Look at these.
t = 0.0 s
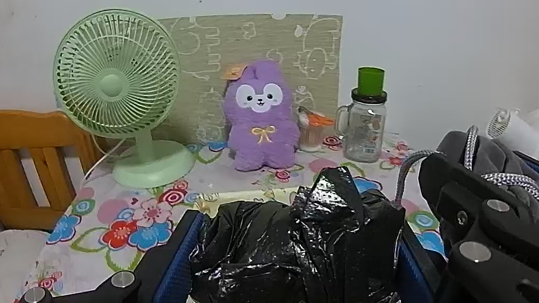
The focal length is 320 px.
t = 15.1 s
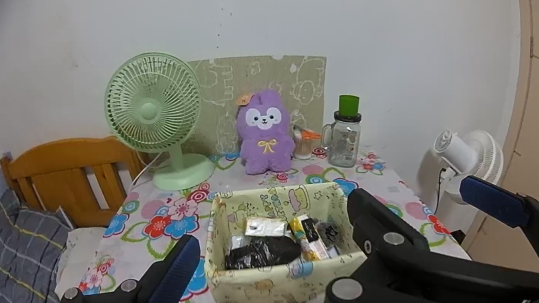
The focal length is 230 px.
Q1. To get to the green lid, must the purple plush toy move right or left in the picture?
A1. Right

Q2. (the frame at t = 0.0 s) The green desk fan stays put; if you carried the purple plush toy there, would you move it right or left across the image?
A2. Left

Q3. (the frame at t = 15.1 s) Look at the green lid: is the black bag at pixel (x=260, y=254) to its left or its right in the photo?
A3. Left

